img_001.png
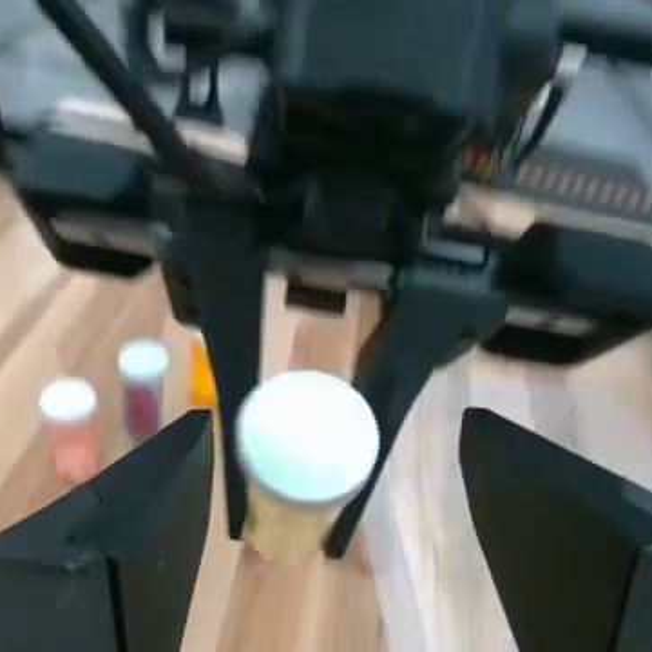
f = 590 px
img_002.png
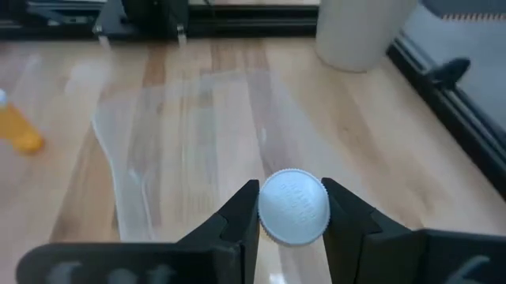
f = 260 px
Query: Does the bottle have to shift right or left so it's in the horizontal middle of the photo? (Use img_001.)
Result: right
